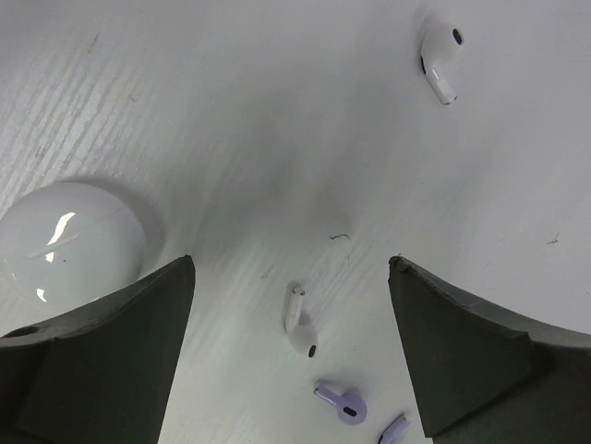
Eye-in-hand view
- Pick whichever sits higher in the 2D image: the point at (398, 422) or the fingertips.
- the fingertips
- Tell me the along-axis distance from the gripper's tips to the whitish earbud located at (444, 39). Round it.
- 0.07 metres
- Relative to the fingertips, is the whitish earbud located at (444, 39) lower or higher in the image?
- higher
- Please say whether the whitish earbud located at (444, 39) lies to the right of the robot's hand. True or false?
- true
